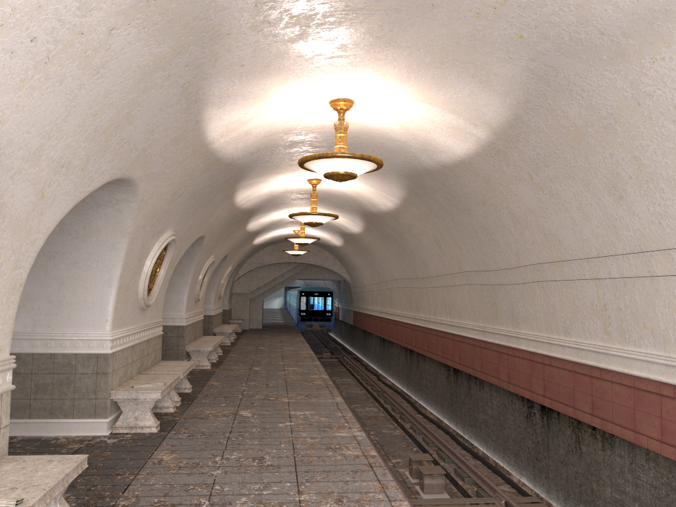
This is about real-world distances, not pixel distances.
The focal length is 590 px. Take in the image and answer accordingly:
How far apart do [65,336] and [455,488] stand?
5844mm

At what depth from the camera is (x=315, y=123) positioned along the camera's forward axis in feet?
25.5

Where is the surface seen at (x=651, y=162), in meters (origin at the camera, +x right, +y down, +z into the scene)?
(2.58, -0.75, 4.82)

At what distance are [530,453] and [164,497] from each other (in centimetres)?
554

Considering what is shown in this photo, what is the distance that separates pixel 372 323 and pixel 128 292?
1458 centimetres

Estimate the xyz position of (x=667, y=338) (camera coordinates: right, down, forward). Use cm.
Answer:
(302, 78, 537)

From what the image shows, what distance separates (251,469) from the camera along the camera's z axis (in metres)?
5.76

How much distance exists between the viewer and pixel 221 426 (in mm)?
7596

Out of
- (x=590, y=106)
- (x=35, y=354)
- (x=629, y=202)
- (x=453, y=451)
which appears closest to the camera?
(x=590, y=106)

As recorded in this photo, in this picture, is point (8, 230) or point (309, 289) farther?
point (309, 289)

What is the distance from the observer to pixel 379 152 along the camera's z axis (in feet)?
29.5

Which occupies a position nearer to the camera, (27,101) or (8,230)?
(27,101)

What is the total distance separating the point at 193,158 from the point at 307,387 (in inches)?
210

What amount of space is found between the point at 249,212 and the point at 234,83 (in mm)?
8273

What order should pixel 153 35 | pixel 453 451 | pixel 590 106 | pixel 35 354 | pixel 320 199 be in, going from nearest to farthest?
pixel 153 35 < pixel 590 106 < pixel 35 354 < pixel 453 451 < pixel 320 199

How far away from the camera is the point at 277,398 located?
9.65m

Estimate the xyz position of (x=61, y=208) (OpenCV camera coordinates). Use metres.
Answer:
(-2.22, -0.36, 4.70)

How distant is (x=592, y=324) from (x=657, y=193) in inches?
83.5

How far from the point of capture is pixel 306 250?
68.8 feet

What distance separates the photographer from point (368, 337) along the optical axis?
75.6 ft

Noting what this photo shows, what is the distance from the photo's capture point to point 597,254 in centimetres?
624

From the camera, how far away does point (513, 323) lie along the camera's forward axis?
8.82 metres

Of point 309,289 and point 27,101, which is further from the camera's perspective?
point 309,289
